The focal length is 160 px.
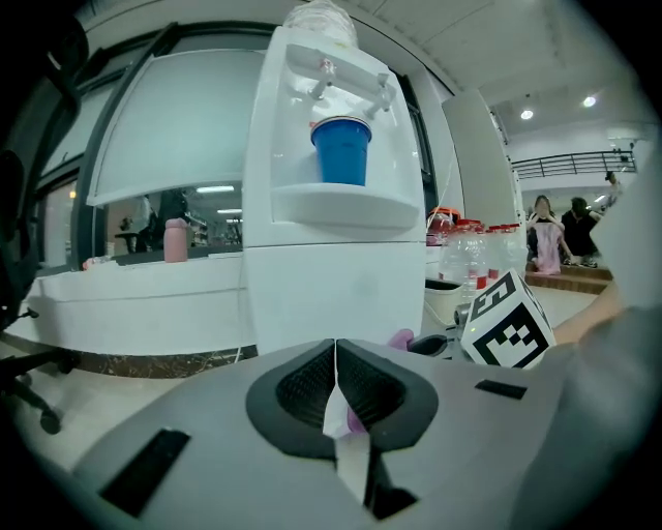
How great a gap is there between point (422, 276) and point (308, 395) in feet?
0.874

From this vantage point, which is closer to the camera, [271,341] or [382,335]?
[271,341]

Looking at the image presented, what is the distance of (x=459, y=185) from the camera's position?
1.041 metres

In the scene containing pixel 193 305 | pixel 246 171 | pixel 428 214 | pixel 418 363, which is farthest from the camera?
pixel 428 214

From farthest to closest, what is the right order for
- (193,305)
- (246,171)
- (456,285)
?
(456,285), (193,305), (246,171)

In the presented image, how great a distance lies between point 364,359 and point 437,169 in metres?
1.775

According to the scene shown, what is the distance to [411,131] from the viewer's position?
0.792 feet

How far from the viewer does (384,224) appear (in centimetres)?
19.8

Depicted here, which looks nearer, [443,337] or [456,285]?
[443,337]

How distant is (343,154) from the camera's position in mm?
144

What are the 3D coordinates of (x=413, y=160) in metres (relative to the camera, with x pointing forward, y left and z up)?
(0.246, -0.155, 0.196)

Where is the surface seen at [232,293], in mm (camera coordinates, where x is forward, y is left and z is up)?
(406, 289, -86)

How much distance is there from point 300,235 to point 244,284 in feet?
1.162

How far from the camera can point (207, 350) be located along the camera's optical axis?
1.219 ft

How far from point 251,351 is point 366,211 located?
1.688 feet

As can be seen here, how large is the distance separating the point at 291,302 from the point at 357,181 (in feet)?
0.481

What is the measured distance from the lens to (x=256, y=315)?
145 millimetres

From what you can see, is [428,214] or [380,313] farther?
[428,214]

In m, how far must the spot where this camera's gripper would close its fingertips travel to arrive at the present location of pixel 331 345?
0.015

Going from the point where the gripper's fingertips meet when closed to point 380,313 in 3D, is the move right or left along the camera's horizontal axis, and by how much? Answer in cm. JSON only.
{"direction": "right", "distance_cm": 6.2}

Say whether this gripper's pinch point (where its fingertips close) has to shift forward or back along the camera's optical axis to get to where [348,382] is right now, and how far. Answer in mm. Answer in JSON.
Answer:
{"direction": "back", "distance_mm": 22}

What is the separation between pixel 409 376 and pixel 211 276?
0.498m

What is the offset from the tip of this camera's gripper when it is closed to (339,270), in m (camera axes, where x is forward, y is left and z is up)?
(0.071, -0.001, 0.046)

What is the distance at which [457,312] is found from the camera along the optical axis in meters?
0.146

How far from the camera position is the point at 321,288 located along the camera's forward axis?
17.1cm

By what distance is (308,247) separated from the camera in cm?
16.2

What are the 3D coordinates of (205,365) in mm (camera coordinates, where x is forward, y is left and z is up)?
(365, 404, -326)
